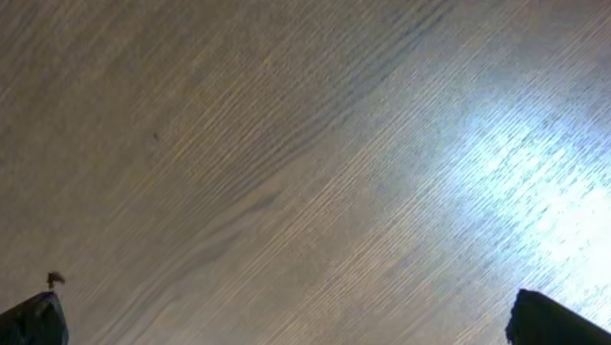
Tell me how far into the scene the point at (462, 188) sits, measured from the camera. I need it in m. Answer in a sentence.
The distance between the camera and the point at (462, 188) comes out to 0.309 m.
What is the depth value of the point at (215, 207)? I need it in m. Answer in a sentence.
The depth of the point at (215, 207) is 0.289 m.
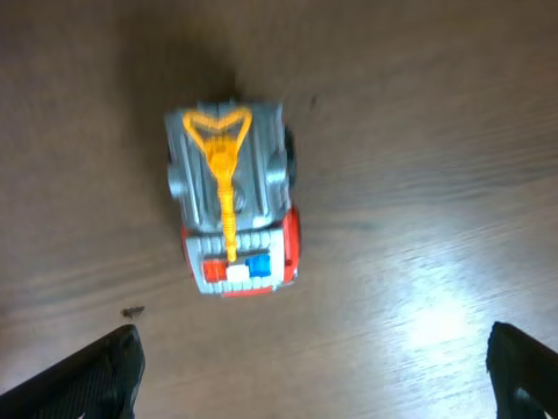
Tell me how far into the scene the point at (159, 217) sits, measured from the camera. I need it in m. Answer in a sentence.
The distance between the camera and the point at (159, 217) comes out to 0.227 m.
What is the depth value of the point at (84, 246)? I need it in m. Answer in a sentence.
The depth of the point at (84, 246) is 0.229 m.
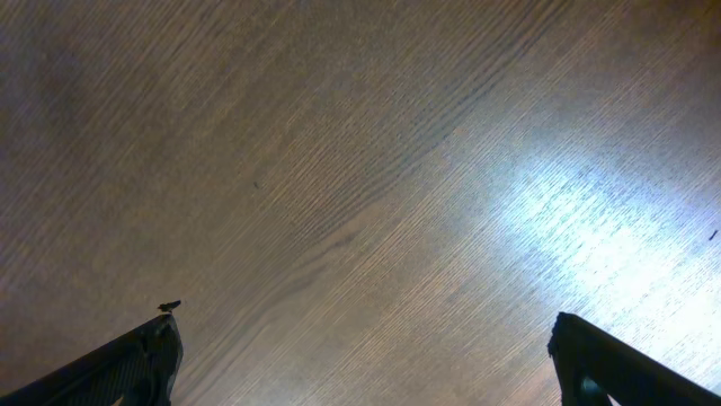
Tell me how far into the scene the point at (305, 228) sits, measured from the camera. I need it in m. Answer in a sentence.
The distance between the camera and the point at (305, 228) comes out to 0.288 m.
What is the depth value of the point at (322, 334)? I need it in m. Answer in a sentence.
The depth of the point at (322, 334) is 0.311 m.
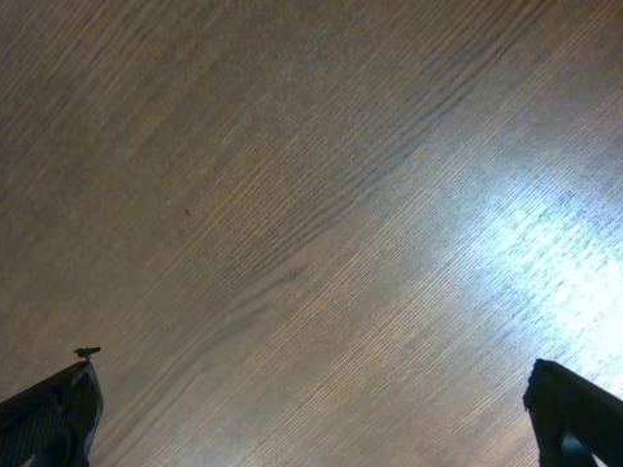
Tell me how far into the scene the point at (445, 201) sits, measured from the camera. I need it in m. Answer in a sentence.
The distance between the camera and the point at (445, 201) comes out to 0.290 m.
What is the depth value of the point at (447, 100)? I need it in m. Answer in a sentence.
The depth of the point at (447, 100) is 0.274 m.
